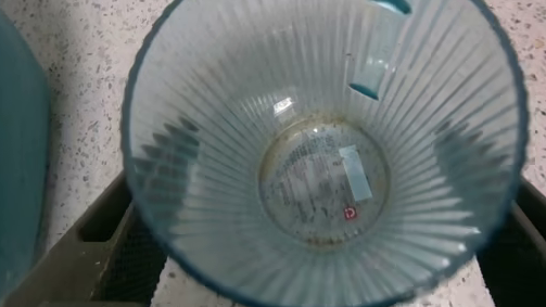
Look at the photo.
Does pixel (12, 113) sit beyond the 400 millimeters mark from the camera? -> No
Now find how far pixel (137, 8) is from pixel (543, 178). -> 237 millimeters
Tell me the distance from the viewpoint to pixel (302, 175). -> 161 millimeters
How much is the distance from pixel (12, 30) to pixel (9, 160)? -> 62 millimeters
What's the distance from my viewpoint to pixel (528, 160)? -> 159 millimeters
